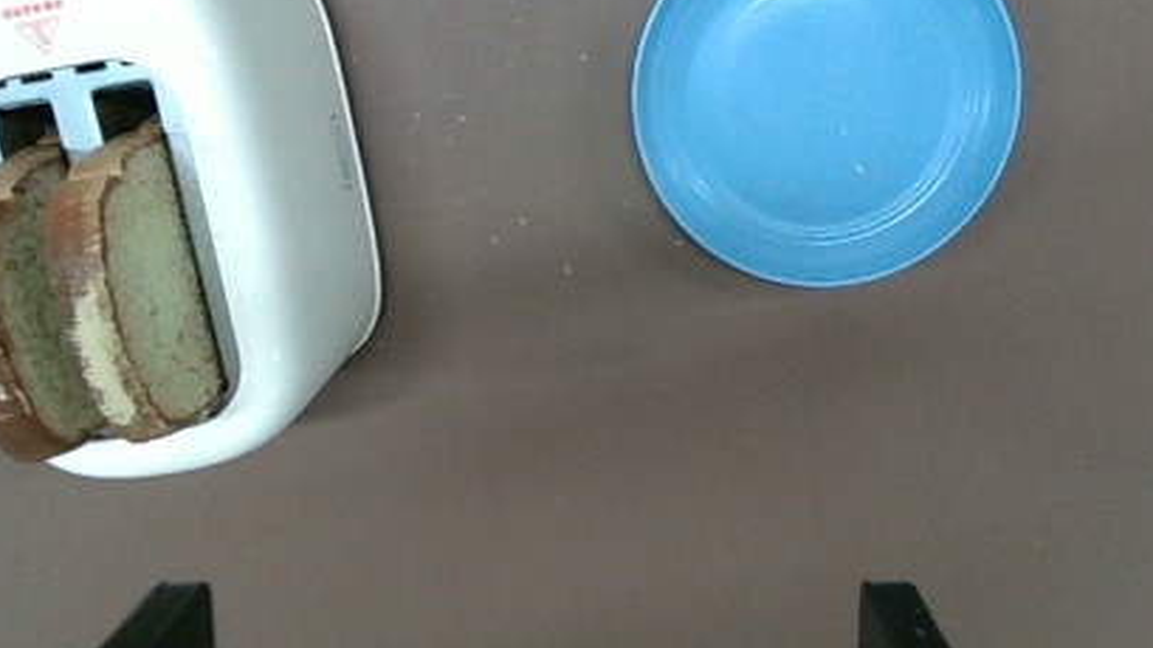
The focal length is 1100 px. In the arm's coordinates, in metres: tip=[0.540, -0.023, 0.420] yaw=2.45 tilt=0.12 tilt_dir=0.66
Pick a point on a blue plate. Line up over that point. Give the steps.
Blue plate: pixel (827, 91)
Going straight down, the gripper lands at: (610, 145)
Offset right in the picture ≈ 0.114 m
Offset up in the picture ≈ 0.028 m
Picture right, in the arm's axes = (cos(yaw), sin(yaw)) = (cos(2.45), sin(2.45)) = (-0.770, 0.638)
Picture up, in the arm's axes = (-sin(yaw), cos(yaw)) = (-0.638, -0.770)
Move = offset right × picture right + offset up × picture up = 0.114 × (-0.770, 0.638) + 0.028 × (-0.638, -0.770) = (-0.106, 0.051) m
Goal = tip + move = (0.540, -0.023) + (-0.106, 0.051) = (0.434, 0.028) m
Distance to move = √((-0.106)² + 0.051²) = 0.118 m
Lined up to begin with (within 0.02 m)? 0.118 ≥ 0.02, so no
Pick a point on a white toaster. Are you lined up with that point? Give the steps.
White toaster: pixel (274, 181)
Going straight down, the gripper lands at: (610, 145)
Offset right in the picture ≈ -0.133 m
Offset up in the picture ≈ 0.010 m (measured parallel to the ground, though from here the point appears below the landing spot)
Picture right, in the arm's axes = (cos(yaw), sin(yaw)) = (cos(2.45), sin(2.45)) = (-0.770, 0.638)
Picture up, in the arm's axes = (-sin(yaw), cos(yaw)) = (-0.638, -0.770)
Move = offset right × picture right + offset up × picture up = -0.133 × (-0.770, 0.638) + 0.010 × (-0.638, -0.770) = (0.096, -0.093) m
Goal = tip + move = (0.540, -0.023) + (0.096, -0.093) = (0.636, -0.116) m
Distance to move = √(0.096² + (-0.093)²) = 0.134 m
Lined up (within 0.02 m)? 0.134 ≥ 0.02, so no
